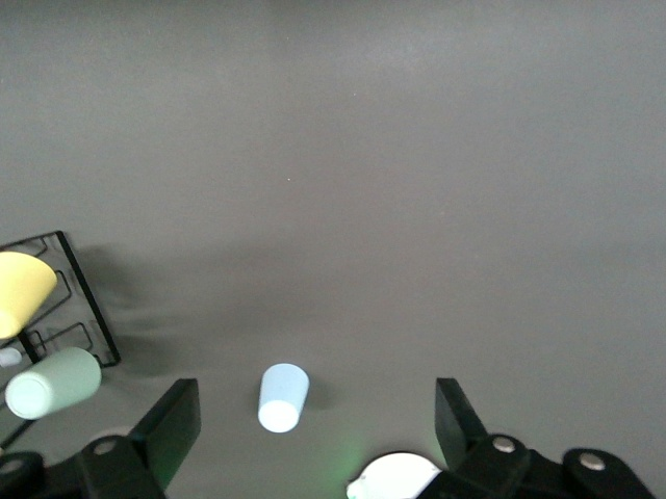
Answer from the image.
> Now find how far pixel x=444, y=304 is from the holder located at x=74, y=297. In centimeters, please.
57.0 cm
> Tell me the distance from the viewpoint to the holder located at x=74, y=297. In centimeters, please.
61.3 cm
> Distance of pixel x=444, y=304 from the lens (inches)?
24.5 in
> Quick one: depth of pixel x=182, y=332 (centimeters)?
63.4 cm
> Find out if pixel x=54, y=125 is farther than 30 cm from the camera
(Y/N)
Y
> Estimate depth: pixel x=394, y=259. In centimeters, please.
59.8 cm
